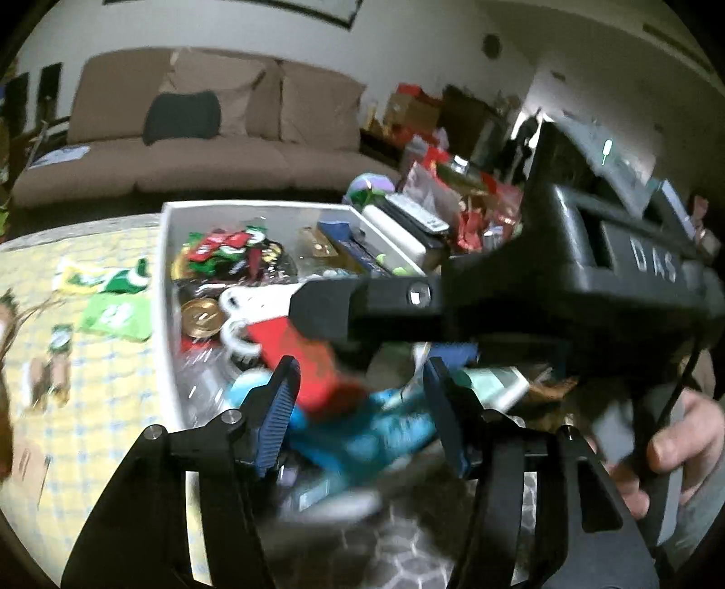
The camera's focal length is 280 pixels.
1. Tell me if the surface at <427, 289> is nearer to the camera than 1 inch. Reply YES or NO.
NO
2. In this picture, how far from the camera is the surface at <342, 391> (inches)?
about 7.5 inches
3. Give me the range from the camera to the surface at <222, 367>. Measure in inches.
about 7.8 inches
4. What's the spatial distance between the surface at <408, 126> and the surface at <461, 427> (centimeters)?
about 219.8 centimeters
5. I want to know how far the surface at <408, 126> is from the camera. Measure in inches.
about 71.8 inches
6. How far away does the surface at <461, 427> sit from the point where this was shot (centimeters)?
about 7.7 centimeters
